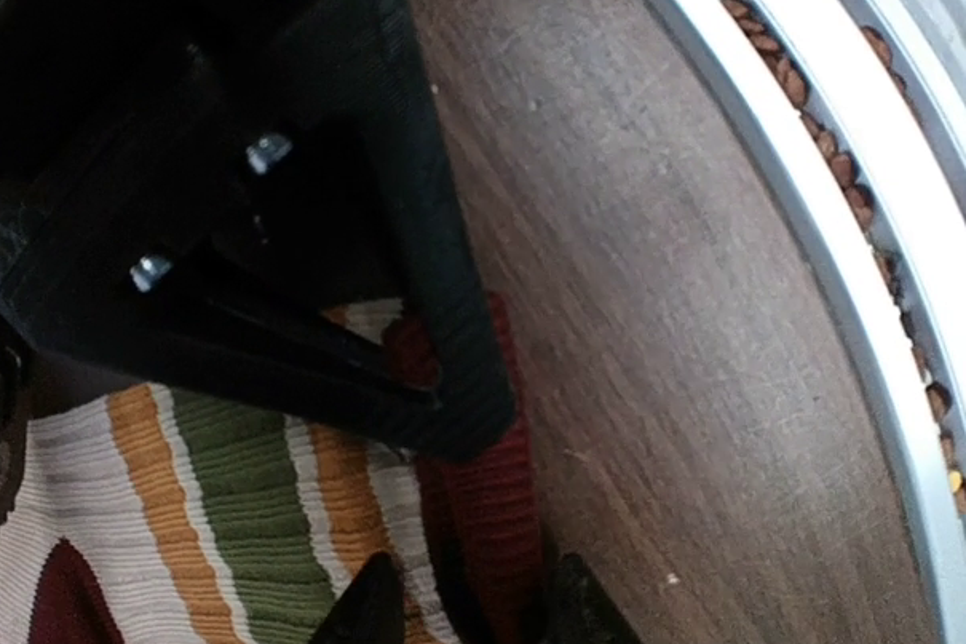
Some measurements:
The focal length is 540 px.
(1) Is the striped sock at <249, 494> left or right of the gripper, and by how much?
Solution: Left 54 millimetres.
